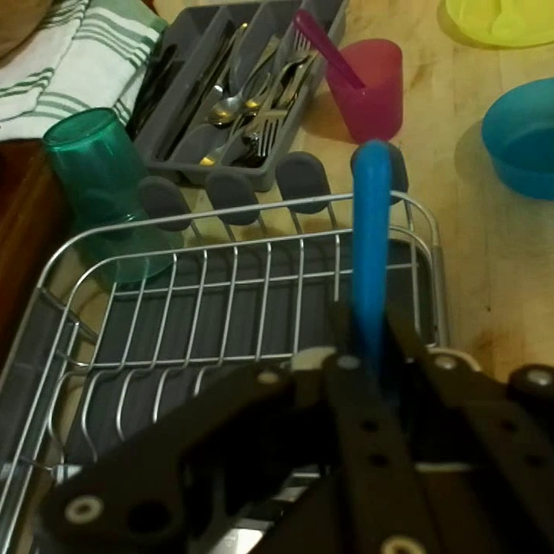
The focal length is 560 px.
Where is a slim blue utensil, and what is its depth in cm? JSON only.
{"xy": [372, 168], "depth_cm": 14.2}
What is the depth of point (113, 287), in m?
0.534
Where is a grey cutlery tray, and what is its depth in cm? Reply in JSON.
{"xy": [201, 24], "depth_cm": 80.8}
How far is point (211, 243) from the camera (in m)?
0.540
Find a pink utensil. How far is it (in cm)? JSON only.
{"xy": [306, 24], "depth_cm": 55.1}
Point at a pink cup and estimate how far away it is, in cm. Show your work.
Pixel: (368, 105)
Edge pixels: (331, 91), (402, 91)
Apparent size = 402 - 331 = 71 px
Real size ≈ 7.1 cm
Distance from the camera = focal length * real size / apparent size = 560 * 7.1 / 71 = 56.0 cm
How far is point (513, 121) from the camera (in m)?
0.535
